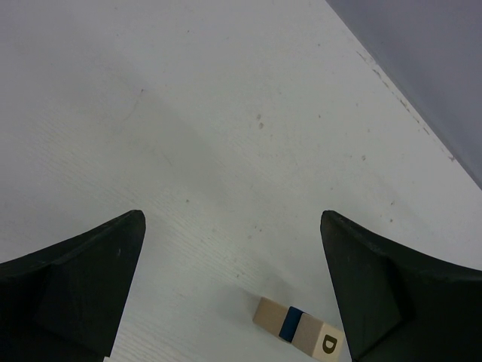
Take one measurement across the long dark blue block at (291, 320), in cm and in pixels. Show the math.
Actual size ≈ 3.1 cm
Edges: (284, 339), (297, 308)
Apparent size = √((297 - 284)² + (339 - 308)²) = 34 px
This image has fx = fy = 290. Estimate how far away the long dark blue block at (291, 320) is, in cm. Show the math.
Distance from the camera = focal length · actual size / apparent size = 290 · 3.1 / 34 = 26.4 cm
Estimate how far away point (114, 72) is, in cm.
30.8
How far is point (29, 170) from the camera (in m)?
0.26
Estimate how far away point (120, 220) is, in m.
0.13
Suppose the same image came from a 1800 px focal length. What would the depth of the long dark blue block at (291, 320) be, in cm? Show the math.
Distance from the camera = focal length · actual size / apparent size = 1800 · 3.1 / 34 = 164.1 cm
